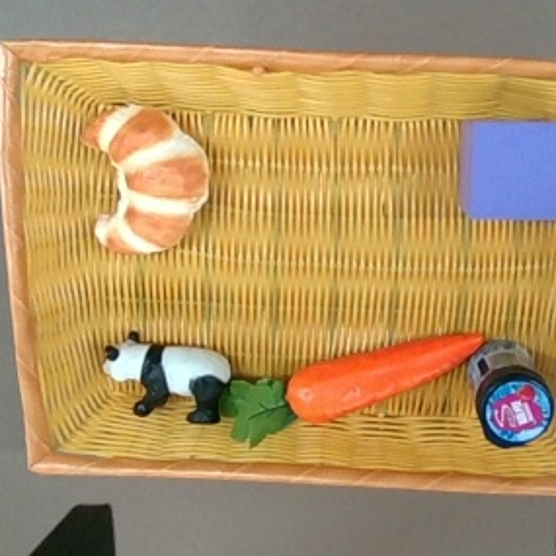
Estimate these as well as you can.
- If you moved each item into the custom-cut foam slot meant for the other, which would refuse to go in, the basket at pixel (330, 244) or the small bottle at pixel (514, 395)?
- The basket
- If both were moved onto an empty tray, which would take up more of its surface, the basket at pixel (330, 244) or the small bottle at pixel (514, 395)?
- The basket
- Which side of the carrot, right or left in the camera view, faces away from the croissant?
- Right
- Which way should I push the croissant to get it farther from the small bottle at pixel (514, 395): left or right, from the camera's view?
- Left
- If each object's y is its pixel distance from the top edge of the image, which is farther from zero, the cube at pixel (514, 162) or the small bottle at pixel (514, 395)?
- The small bottle
